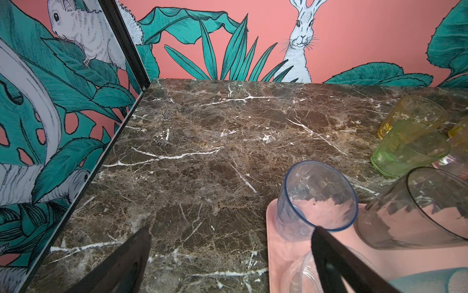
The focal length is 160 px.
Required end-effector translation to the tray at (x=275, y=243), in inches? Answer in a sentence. Expressed in the hand's own frame, the displacement to the tray at (x=275, y=243) is 3.3 inches right, 7.5 inches down and 4.8 inches forward.
